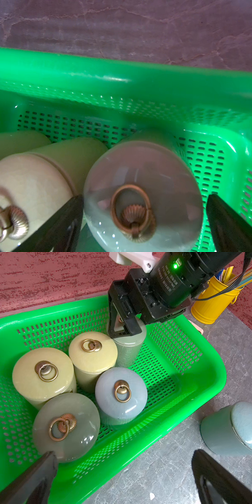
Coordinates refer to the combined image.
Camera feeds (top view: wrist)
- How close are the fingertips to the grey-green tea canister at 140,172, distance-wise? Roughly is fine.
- about 3 cm
